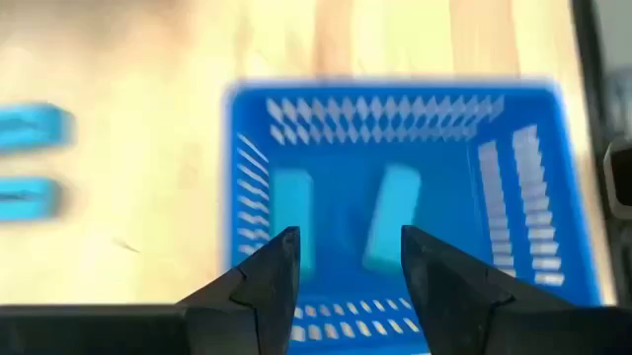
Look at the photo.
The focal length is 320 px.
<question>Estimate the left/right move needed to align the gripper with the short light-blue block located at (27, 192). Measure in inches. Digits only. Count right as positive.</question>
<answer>-6.4</answer>
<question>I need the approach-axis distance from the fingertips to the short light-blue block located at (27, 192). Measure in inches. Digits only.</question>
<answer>2.2</answer>
